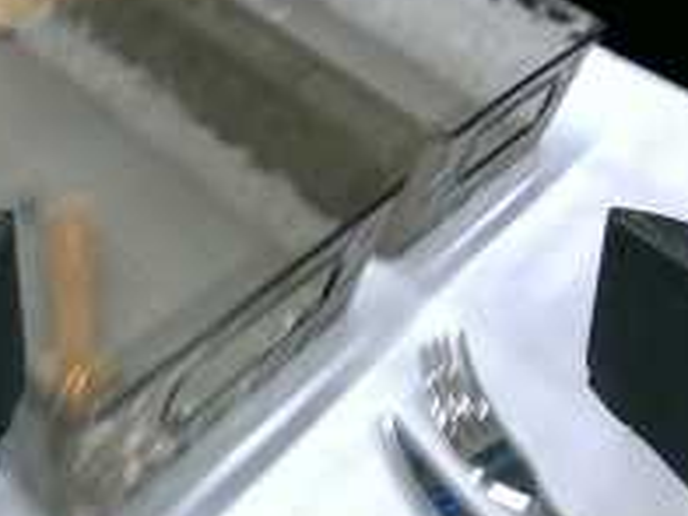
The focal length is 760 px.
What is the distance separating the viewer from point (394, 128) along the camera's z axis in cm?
30.6

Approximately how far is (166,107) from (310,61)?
0.077m

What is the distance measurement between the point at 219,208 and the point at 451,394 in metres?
0.129

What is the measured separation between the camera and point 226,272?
0.324 metres

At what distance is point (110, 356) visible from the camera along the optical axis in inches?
11.05

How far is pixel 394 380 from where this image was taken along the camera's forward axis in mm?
312

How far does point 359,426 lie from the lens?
294 mm

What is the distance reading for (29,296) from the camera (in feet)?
0.951

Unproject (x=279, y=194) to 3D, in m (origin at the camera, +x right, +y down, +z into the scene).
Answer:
(-0.028, -0.027, 0.326)

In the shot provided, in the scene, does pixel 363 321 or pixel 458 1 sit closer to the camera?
pixel 363 321

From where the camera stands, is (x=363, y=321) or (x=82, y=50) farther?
(x=82, y=50)

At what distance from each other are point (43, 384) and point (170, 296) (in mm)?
120

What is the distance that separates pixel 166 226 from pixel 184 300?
0.042m

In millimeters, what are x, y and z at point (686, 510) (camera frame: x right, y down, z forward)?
(125, 93, 307)

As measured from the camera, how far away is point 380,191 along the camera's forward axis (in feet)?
0.946

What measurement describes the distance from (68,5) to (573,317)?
0.281 metres

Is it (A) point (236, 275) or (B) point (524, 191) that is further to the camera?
(B) point (524, 191)

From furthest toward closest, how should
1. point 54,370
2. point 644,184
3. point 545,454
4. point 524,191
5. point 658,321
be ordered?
point 644,184 > point 524,191 > point 545,454 > point 54,370 > point 658,321

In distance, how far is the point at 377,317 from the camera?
1.088ft

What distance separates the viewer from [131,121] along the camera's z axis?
0.368m

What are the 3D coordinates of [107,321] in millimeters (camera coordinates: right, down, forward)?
(-93, 25, 291)

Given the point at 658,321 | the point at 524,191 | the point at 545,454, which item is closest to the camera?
the point at 658,321

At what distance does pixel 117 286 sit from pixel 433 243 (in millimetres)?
150
